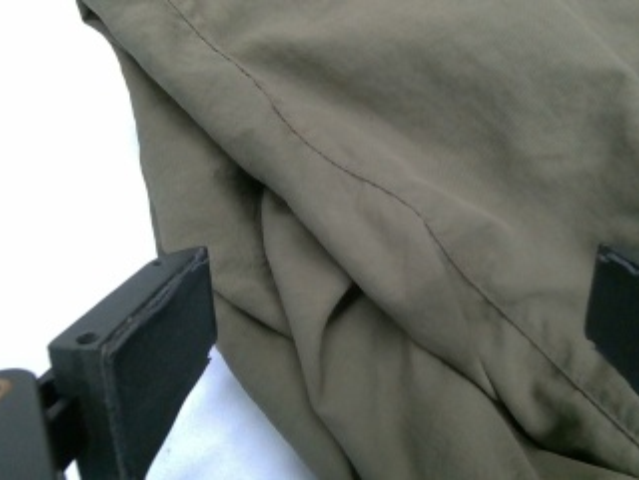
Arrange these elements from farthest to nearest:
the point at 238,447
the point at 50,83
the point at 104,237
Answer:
the point at 50,83
the point at 104,237
the point at 238,447

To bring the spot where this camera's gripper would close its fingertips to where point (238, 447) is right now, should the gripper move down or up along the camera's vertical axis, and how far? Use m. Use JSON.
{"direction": "down", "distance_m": 0.051}

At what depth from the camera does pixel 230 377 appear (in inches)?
5.10

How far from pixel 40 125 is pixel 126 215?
0.049m

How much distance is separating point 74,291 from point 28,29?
0.113 m

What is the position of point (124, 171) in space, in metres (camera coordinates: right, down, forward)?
(-0.068, -0.024, 0.157)

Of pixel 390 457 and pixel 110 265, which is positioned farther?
pixel 110 265

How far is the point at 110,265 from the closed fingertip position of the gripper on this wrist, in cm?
9.1

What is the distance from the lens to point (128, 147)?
161mm

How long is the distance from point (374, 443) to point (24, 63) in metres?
0.183

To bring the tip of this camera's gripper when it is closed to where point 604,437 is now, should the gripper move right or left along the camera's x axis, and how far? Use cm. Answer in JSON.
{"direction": "right", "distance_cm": 6.2}

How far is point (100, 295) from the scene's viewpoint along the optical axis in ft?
0.457

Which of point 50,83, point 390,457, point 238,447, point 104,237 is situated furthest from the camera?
point 50,83

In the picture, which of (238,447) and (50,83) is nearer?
(238,447)

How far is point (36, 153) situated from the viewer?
0.157 metres

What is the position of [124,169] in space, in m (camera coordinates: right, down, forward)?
(-0.068, -0.025, 0.158)

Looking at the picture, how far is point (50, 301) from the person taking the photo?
138 mm

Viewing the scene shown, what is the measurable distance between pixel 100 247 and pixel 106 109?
56 mm

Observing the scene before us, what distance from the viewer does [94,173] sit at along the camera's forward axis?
0.156 m

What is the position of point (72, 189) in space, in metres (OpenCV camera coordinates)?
(-0.083, -0.017, 0.153)

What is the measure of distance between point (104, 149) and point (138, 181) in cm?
1.8

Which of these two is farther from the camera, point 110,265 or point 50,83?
point 50,83

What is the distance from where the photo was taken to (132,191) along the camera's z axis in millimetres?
155

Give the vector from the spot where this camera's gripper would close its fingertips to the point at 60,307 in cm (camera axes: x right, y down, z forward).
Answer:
(-9.7, 1.3, 2.5)

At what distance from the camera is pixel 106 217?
15.0 centimetres

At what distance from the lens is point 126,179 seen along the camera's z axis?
156 millimetres

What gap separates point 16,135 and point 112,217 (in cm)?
4.8
